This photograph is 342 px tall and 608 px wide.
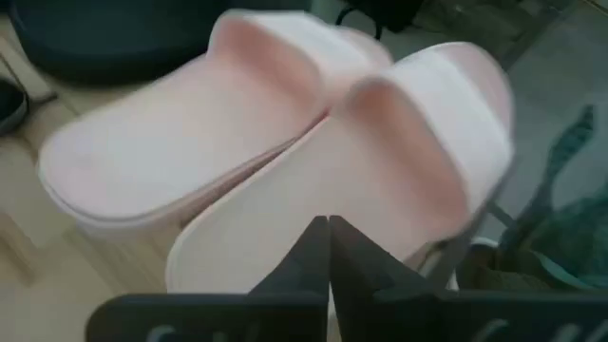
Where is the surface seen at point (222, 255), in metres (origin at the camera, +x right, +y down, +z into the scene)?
(-0.039, 0.040, 0.149)

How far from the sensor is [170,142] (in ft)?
0.560

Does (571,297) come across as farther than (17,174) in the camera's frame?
No

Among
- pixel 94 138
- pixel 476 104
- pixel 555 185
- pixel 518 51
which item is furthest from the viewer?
pixel 518 51

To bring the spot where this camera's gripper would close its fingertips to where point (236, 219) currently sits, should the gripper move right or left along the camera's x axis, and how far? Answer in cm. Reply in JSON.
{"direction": "left", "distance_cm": 4.5}

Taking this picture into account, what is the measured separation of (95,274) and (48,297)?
0.037 meters

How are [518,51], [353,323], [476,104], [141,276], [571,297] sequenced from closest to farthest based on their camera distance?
[571,297]
[353,323]
[476,104]
[141,276]
[518,51]

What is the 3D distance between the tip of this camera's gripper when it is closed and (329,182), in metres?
0.076

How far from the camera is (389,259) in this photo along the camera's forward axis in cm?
7.2

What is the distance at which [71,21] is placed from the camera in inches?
7.77

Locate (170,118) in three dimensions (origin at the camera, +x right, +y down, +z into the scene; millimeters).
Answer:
(-77, -32, 179)

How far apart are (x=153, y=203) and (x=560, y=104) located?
2.803 meters

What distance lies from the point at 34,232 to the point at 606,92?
3.400m

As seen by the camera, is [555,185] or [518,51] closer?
[555,185]

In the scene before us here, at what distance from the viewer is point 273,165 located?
7.14 inches

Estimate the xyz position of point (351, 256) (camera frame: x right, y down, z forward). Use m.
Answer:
(0.012, 0.020, 0.074)

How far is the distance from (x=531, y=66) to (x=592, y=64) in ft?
2.320

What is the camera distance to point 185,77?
199 millimetres

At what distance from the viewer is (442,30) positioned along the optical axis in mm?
2180

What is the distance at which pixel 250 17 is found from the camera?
196 millimetres

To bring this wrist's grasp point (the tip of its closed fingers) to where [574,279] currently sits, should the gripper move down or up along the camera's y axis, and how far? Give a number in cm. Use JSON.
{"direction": "down", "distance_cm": 4.7}

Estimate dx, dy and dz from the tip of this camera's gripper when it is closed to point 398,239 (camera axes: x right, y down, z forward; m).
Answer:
(0.043, 0.019, 0.063)

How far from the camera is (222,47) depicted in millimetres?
213

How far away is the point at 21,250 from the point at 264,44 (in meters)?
0.288

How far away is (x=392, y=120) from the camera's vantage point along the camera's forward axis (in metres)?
0.186

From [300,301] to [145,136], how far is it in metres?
0.163

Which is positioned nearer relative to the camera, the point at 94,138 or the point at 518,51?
the point at 94,138
